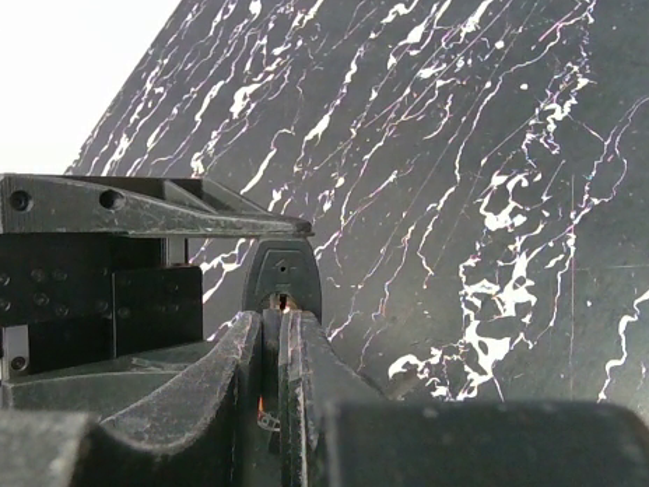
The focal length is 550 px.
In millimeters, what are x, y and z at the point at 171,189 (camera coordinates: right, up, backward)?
(-71, 25, -252)

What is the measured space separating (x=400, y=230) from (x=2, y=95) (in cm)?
54.8

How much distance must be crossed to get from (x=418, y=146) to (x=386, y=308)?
12.6cm

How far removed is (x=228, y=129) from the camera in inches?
21.52

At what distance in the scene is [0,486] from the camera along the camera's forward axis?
0.098 ft

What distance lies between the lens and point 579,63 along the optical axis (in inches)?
14.43

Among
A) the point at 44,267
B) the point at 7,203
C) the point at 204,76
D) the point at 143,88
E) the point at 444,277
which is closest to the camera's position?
the point at 7,203

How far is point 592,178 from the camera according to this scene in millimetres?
326

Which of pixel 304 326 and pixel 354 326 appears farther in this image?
pixel 354 326

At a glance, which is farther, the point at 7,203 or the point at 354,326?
the point at 354,326

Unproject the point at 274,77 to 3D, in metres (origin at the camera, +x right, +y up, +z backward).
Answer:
(-0.049, 0.163, -0.544)

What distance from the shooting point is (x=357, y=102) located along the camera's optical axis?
0.463 m

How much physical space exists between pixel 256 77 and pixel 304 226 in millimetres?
382

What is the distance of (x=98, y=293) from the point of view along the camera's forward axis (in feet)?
0.786

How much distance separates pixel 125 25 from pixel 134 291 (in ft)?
1.946

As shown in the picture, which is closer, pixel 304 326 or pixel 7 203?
pixel 304 326

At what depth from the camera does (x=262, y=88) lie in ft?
1.797

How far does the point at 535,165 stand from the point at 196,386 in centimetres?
31.1

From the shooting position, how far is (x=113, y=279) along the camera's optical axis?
245 mm

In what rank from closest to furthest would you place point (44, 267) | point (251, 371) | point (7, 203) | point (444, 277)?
point (251, 371) → point (7, 203) → point (44, 267) → point (444, 277)

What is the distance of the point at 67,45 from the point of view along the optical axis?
686 millimetres

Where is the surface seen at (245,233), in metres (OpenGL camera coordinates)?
(-0.031, 0.004, -0.217)

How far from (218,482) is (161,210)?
0.557 feet
